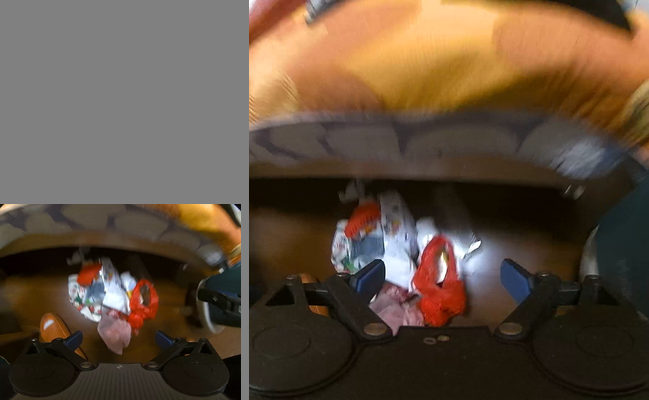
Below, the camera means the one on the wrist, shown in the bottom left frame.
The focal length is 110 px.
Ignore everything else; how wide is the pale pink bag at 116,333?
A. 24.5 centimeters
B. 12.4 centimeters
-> B
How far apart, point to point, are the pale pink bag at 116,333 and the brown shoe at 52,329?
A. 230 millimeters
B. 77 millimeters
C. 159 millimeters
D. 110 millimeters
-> A
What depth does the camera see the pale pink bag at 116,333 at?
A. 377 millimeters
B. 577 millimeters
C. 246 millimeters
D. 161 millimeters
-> A
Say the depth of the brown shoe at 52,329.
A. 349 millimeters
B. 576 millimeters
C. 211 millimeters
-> A
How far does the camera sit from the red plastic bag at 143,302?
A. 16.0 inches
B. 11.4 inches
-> A
